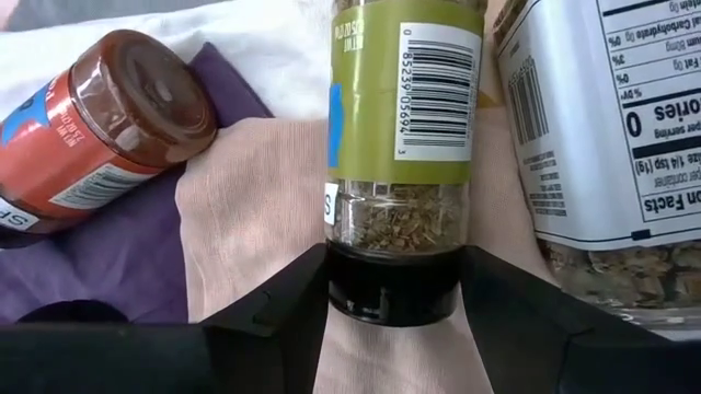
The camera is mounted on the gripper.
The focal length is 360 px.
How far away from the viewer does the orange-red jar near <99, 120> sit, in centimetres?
10.5 centimetres

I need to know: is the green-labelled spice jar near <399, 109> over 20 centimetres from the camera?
no

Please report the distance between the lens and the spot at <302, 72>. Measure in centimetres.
12.4 centimetres

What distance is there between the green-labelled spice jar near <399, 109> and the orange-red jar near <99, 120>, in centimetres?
8.9 centimetres

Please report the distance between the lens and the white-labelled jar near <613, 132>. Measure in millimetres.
77 millimetres

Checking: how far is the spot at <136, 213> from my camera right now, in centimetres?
14.4 centimetres

